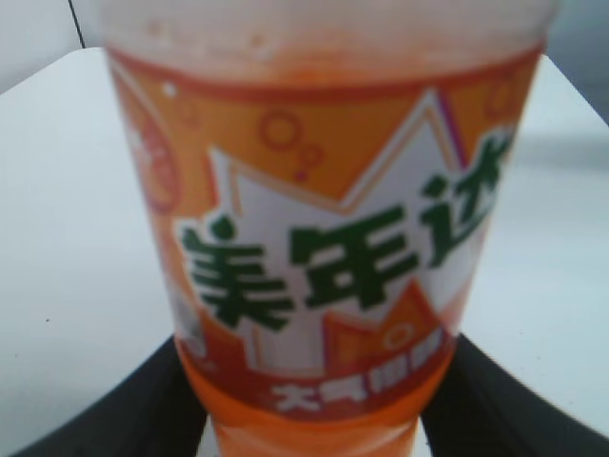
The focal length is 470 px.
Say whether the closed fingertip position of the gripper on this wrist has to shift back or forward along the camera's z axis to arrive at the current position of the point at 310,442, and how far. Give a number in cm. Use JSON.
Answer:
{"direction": "back", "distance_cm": 4.2}

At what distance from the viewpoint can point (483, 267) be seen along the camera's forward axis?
0.263m

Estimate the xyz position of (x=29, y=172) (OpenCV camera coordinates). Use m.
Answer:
(-0.213, -0.031, 0.367)

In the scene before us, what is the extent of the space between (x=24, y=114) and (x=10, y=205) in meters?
0.169

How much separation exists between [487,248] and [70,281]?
0.239m

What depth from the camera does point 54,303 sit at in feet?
0.824

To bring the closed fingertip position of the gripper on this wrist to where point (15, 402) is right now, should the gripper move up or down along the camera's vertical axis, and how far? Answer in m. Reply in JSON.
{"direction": "down", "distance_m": 0.046}

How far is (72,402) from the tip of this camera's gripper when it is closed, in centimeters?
14.0

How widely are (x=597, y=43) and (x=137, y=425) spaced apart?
693mm

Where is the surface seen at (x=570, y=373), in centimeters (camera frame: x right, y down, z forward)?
(11.6, 7.0, 20.6)

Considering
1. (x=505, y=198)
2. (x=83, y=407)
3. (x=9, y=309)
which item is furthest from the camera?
(x=505, y=198)

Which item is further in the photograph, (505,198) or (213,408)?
(505,198)

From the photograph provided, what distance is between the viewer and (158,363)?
0.305 feet

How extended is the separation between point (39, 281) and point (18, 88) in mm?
349

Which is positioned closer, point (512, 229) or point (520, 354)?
point (520, 354)

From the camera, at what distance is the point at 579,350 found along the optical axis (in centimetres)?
21.6

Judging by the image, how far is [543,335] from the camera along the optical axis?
0.223 metres

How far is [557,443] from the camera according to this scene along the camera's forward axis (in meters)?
0.069

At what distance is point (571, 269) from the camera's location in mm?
259

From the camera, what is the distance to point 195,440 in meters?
0.101

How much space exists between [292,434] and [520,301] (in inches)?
7.85

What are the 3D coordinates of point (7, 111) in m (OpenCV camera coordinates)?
(-0.293, -0.100, 0.465)

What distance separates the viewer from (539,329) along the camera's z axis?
226mm

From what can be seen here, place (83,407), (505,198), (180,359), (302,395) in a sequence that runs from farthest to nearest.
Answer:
1. (505,198)
2. (83,407)
3. (180,359)
4. (302,395)

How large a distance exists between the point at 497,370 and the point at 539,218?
0.236 m

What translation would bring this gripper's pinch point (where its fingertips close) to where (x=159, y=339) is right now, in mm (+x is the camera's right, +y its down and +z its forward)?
(-74, 26, 110)
